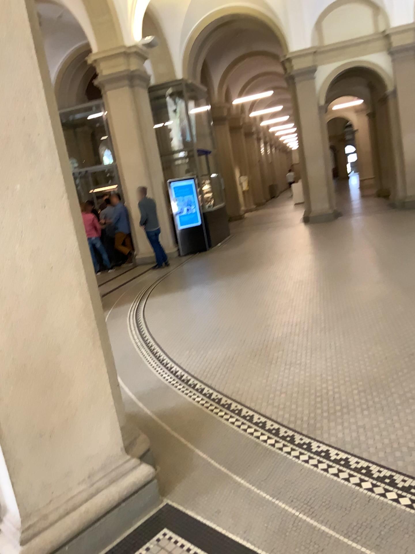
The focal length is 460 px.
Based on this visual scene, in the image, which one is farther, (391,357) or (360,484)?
(391,357)

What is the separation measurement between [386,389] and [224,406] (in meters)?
1.06

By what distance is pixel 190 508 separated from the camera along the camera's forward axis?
218 centimetres

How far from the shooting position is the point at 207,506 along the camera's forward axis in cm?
218

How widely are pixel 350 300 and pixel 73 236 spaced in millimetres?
3578

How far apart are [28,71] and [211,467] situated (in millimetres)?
2096

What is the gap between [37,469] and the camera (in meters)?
1.92

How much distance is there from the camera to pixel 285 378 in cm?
340

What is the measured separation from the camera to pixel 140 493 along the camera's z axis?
2.22 metres

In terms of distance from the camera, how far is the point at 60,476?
200 cm

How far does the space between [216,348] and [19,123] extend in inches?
113

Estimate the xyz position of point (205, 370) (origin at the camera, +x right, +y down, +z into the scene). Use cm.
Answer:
(-2, 78, 383)

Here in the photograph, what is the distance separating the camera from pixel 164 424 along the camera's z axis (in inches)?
120

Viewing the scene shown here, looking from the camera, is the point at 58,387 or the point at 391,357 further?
the point at 391,357

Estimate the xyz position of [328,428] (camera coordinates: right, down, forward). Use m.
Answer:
(0.69, 0.88, 2.65)

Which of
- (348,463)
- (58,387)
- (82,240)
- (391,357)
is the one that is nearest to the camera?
(58,387)

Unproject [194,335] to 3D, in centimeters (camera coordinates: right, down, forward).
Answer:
(-14, 62, 475)

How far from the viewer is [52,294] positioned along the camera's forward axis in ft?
6.46

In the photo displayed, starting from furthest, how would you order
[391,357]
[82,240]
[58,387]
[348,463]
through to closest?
[391,357] → [348,463] → [82,240] → [58,387]

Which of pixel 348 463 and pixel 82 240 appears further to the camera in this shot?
pixel 348 463

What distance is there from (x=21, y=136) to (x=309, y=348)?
9.35ft

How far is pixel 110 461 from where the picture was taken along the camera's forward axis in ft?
7.20

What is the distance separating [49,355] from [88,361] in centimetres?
20
